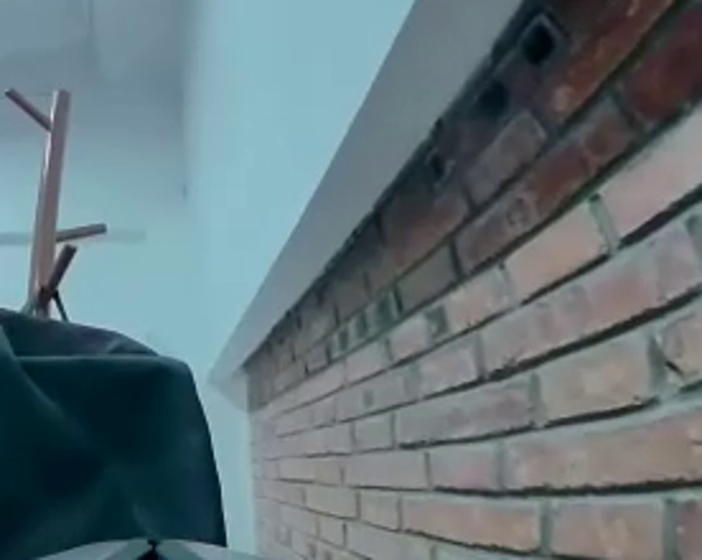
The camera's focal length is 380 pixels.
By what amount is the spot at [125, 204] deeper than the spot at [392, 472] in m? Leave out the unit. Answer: 0.99
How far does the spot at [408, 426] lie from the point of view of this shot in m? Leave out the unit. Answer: 0.55
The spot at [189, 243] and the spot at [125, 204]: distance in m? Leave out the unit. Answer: 0.35
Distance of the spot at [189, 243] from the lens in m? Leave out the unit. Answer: 1.60
